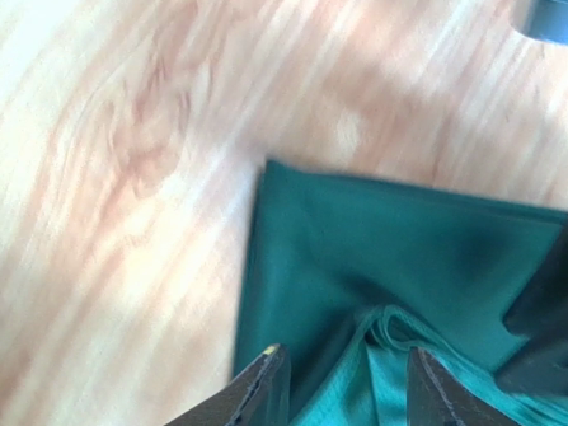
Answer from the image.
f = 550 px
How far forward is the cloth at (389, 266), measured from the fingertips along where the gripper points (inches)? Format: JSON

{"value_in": 3.8}

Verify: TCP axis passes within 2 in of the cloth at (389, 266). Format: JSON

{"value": false}

